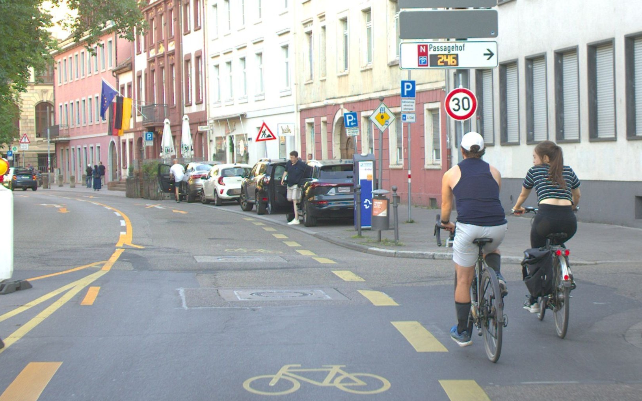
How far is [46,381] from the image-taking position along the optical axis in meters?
9.40

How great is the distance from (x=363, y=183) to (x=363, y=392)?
76.7 ft

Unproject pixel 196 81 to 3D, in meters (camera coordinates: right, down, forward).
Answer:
(-6.84, -6.51, 74.25)

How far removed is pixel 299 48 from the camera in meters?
56.9

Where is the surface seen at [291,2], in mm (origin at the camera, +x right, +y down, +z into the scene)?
(-1228, -8322, 56935)

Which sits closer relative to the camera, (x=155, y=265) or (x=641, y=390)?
(x=641, y=390)

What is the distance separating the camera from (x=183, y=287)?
643 inches

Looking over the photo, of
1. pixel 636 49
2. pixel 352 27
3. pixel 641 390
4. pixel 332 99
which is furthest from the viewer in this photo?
pixel 332 99

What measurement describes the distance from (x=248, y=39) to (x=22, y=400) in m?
55.6

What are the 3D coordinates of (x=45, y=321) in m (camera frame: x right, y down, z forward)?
(-2.61, 1.14, 12.85)

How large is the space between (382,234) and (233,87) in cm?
3954

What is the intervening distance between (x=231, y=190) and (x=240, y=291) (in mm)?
32310

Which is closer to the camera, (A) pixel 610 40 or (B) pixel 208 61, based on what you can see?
(A) pixel 610 40

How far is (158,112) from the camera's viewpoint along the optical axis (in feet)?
259

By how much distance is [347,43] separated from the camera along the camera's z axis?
4863cm

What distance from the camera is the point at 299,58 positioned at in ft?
187

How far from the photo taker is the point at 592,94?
93.6 feet

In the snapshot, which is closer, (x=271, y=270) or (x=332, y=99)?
(x=271, y=270)

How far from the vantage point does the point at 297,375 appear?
9782 millimetres

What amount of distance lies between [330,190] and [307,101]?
23185 mm

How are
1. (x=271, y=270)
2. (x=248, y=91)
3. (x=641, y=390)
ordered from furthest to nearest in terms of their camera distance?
(x=248, y=91) > (x=271, y=270) > (x=641, y=390)

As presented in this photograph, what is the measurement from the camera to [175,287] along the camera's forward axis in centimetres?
1631

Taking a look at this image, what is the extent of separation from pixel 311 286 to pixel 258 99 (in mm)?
46650
